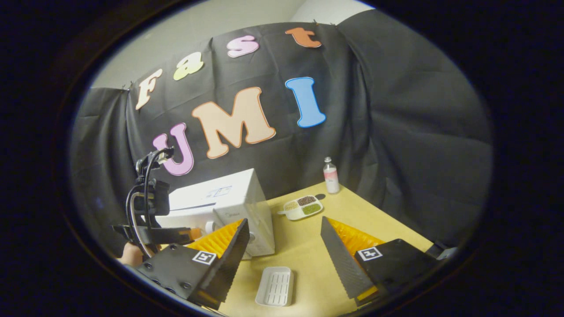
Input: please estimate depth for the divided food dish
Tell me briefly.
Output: 57.0 centimeters or so.
